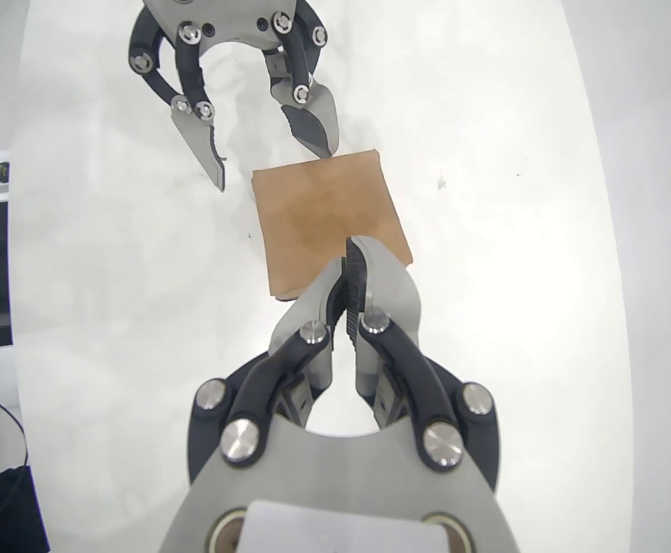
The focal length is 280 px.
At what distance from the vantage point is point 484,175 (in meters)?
0.260

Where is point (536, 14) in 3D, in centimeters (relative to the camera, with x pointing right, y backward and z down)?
(22.5, -26.4, -29.0)

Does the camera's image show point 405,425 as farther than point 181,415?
No

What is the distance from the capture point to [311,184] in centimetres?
16.6

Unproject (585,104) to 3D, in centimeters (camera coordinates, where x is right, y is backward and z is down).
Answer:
(27.0, -26.6, -18.4)

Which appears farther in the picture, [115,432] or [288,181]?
[115,432]

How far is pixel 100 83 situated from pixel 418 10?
1.076ft

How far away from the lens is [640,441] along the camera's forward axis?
0.274 metres

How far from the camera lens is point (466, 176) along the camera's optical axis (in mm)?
259

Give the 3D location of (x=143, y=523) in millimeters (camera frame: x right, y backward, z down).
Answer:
(-173, -247, 224)

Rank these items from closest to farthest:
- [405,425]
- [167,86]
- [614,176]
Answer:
[405,425] → [167,86] → [614,176]

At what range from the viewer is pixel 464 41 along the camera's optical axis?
0.258 meters

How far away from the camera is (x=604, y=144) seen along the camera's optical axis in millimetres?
270

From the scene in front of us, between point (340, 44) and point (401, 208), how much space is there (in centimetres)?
17.5

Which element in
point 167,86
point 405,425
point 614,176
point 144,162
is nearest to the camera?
point 405,425

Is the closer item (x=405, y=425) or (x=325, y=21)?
(x=405, y=425)

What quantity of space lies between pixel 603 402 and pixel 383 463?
0.345m

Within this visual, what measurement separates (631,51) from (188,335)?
574mm

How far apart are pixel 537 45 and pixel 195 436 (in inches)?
16.94

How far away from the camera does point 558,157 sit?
0.868 ft

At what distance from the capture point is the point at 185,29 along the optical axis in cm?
10.7

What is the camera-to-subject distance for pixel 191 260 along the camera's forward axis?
247 mm

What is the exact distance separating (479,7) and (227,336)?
1.386 feet
